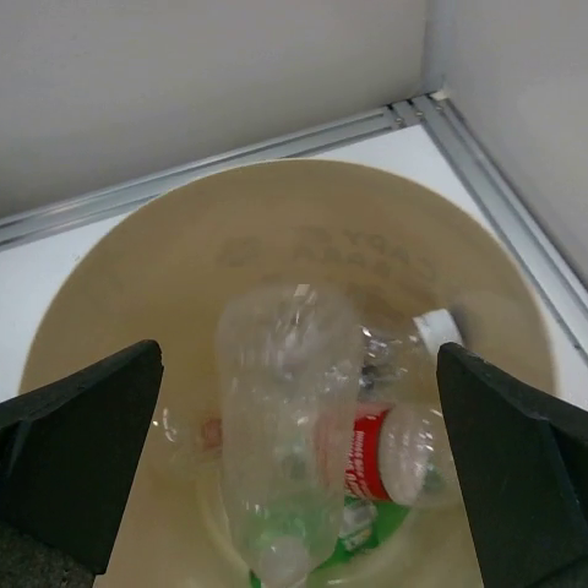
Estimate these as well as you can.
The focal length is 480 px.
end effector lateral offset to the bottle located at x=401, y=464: right: 5.6 cm
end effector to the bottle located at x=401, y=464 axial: 2.2 cm
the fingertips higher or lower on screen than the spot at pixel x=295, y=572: higher
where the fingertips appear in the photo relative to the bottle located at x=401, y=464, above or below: above
